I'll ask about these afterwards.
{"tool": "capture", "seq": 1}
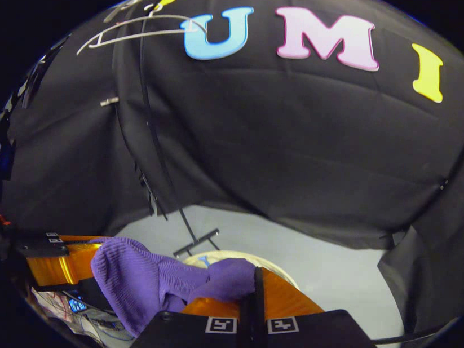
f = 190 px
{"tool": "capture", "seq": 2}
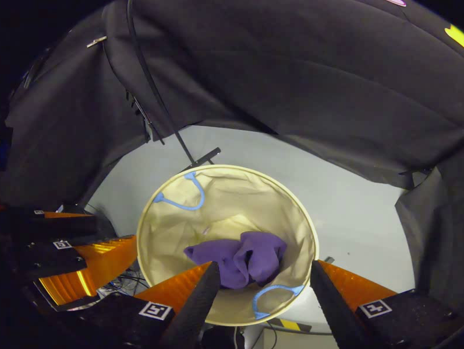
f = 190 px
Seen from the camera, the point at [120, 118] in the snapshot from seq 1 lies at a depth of 86.2 centimeters.
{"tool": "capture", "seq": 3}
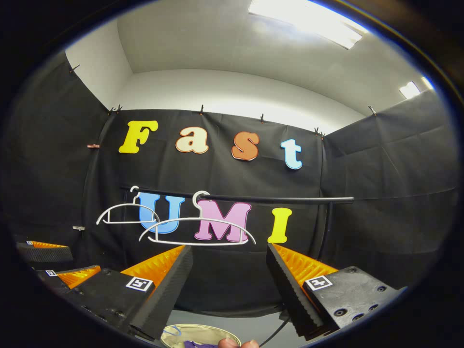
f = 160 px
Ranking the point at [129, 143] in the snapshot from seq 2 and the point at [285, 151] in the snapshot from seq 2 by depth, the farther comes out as the point at [129, 143] in the snapshot from seq 2.
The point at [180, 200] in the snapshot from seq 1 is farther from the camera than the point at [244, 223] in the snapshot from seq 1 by 19.1 centimeters.
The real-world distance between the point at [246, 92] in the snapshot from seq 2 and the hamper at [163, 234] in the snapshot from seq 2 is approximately 71.1 centimeters.
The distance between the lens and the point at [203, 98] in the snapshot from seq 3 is 139.7 centimeters.
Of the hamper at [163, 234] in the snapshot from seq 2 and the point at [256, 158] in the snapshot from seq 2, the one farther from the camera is the point at [256, 158] in the snapshot from seq 2.
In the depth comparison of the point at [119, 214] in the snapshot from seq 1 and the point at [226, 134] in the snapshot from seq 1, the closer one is the point at [226, 134] in the snapshot from seq 1.
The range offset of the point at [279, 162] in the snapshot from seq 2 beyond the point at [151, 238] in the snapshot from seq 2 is 52.3 centimeters.
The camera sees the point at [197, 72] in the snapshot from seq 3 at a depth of 149.4 centimeters.
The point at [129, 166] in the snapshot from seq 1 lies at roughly 111.5 centimeters from the camera.
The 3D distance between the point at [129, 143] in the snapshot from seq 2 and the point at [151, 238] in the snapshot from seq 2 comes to 108.6 centimeters.
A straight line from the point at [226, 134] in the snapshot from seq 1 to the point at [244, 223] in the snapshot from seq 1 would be 60.7 centimeters long.
